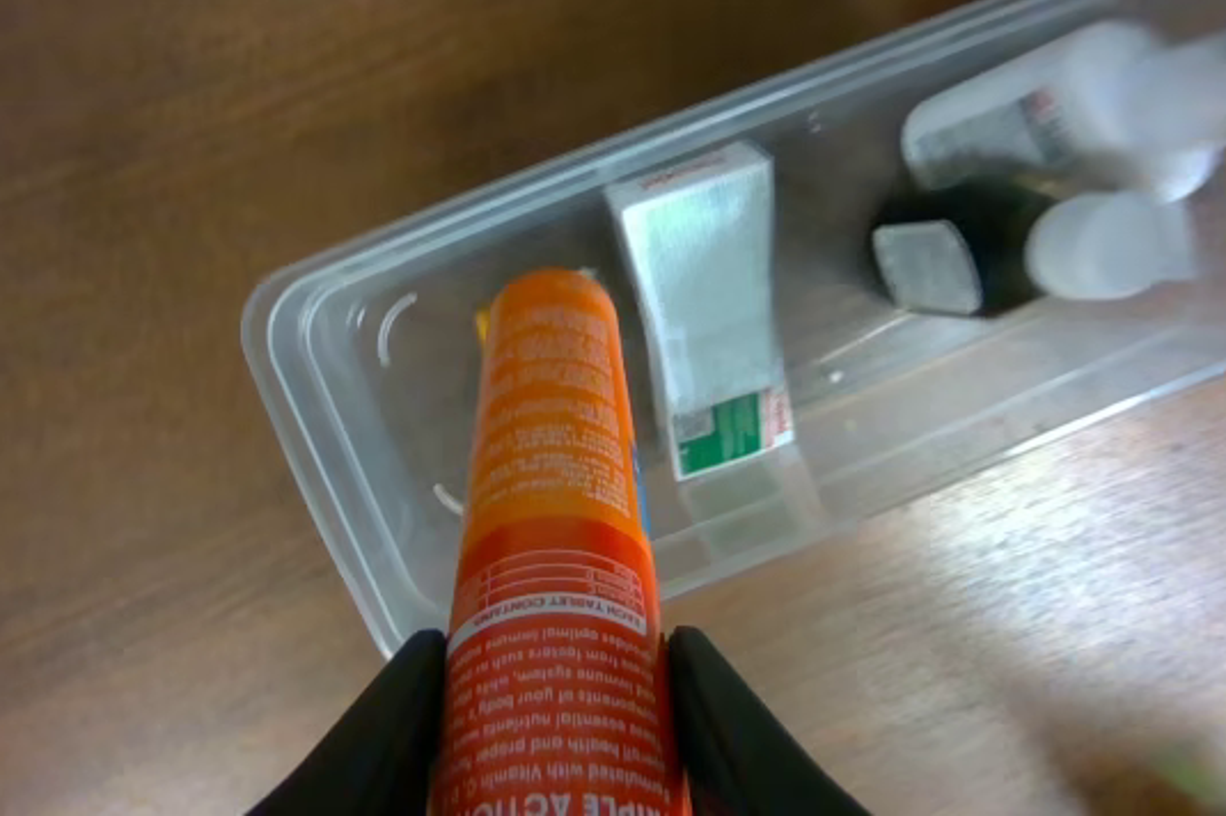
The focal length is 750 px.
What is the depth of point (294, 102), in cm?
29.1
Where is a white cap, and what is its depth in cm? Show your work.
Location: (1110, 246)
Opposite edges: (1110, 193), (1110, 299)
Size in the image = 299 − 193 = 106 px
Real size ≈ 3.0 cm
Distance = focal length × real size ÷ size in the image = 750 × 3.0 ÷ 106 = 21.2 cm
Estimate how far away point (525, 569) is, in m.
0.089
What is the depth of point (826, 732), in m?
0.354
